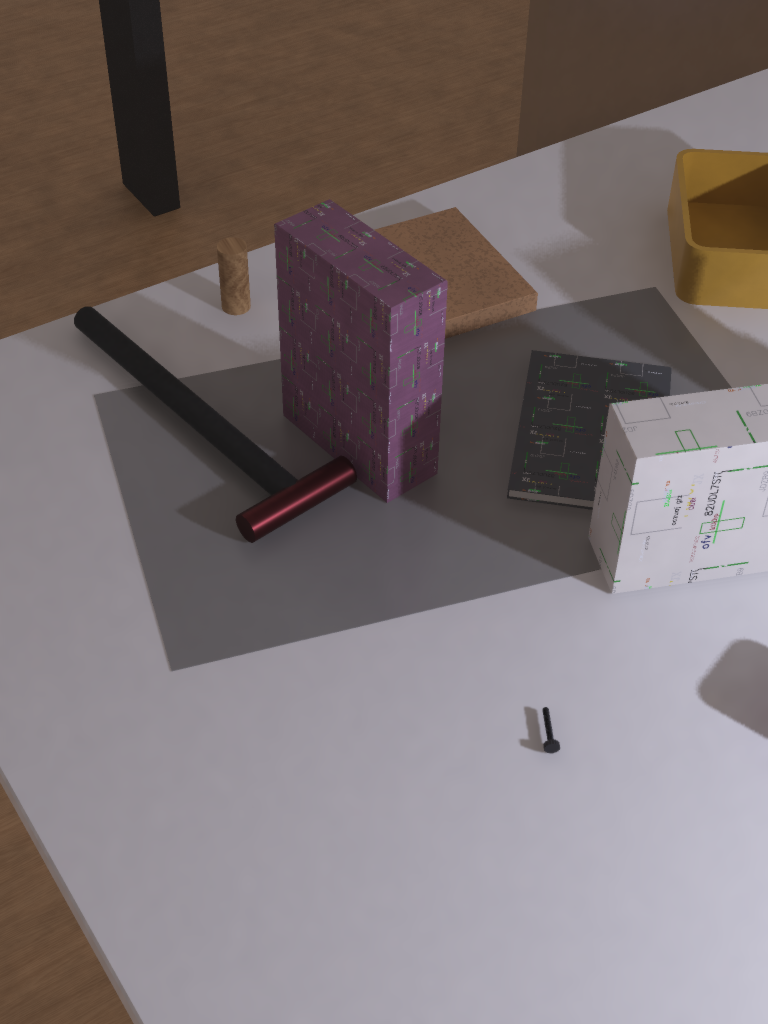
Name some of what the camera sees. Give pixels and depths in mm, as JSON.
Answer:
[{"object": "book", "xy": [572, 423], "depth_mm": 1309}, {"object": "cylinder", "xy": [234, 276], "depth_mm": 1401}]

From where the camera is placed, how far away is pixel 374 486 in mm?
1253

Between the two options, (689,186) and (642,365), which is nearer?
(642,365)

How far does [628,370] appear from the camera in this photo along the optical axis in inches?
53.64

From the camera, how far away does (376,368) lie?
116.0 cm

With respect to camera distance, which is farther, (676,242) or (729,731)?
(676,242)

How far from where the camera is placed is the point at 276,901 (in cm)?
98.1

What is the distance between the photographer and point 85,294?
8.545ft

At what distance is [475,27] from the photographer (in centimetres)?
333.4

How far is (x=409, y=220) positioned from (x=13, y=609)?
60.8cm

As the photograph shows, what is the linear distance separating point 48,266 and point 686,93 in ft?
4.42

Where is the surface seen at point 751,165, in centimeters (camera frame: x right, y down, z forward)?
(38.8, -36.6, 154.2)

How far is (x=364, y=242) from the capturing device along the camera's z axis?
1.16 meters

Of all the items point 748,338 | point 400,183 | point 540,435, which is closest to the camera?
point 540,435

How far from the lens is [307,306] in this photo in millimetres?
1201

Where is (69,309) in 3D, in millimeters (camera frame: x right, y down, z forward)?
(-554, -357, 2573)

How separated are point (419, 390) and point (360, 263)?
11.5cm

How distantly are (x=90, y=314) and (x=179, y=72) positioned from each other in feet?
6.39
